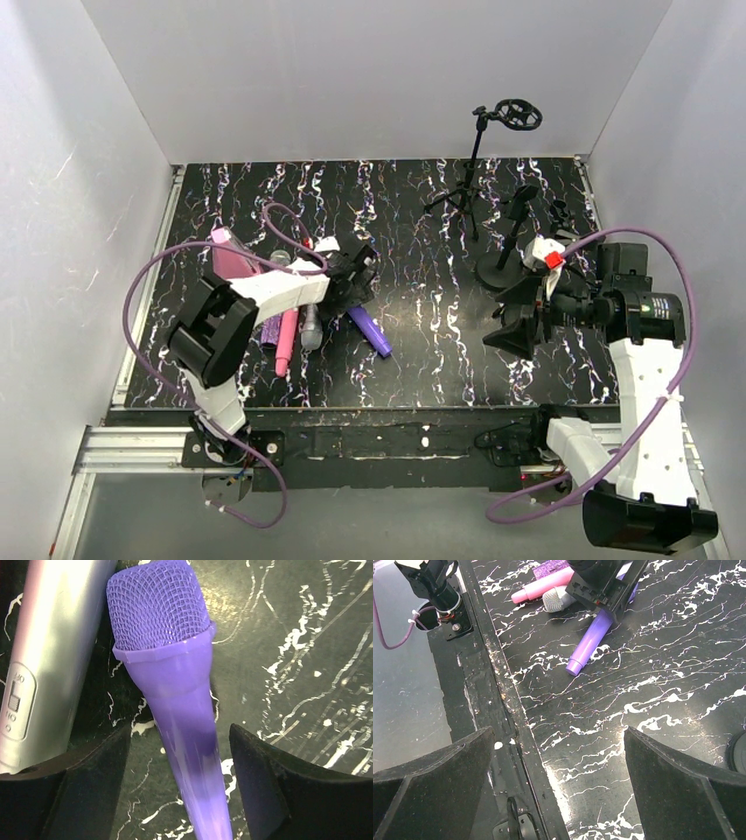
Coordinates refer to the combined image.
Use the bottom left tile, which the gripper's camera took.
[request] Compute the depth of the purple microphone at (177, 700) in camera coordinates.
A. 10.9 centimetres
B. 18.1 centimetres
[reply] A
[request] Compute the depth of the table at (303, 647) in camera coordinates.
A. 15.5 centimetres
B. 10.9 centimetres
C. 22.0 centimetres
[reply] A
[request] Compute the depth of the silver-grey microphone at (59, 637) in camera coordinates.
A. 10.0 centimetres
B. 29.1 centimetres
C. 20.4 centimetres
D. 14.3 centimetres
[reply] A
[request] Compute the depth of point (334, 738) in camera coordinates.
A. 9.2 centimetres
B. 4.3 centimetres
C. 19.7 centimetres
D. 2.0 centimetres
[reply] C
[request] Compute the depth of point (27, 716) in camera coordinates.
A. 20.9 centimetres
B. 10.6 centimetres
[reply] B
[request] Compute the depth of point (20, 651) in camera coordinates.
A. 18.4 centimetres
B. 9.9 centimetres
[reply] B
